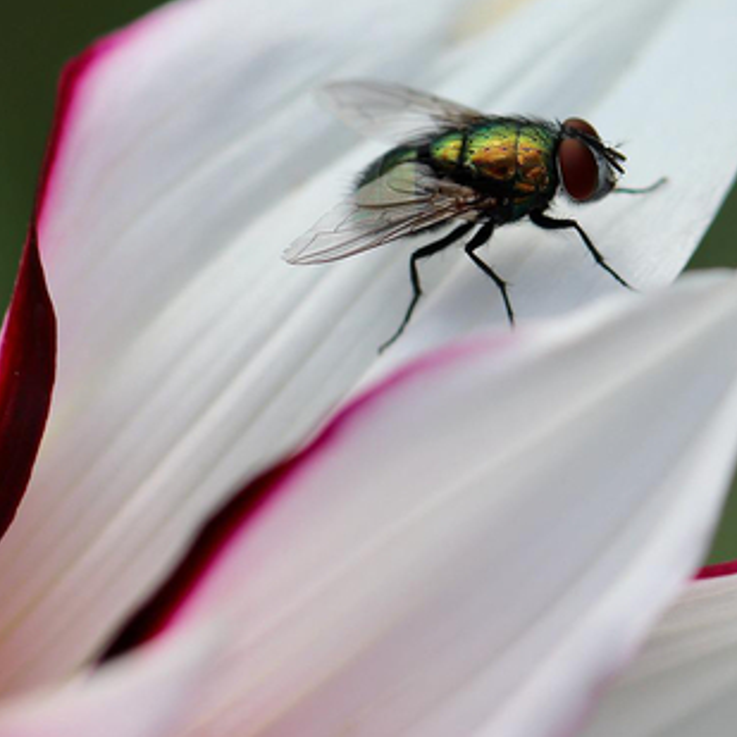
What is the distance between the camera and the green metallic fly located at <454, 177>? Roughly is fine. About 0.09 m.
Can you estimate how long the green metallic fly located at <454, 177> is? Roughly is fine. close to 0.01 m
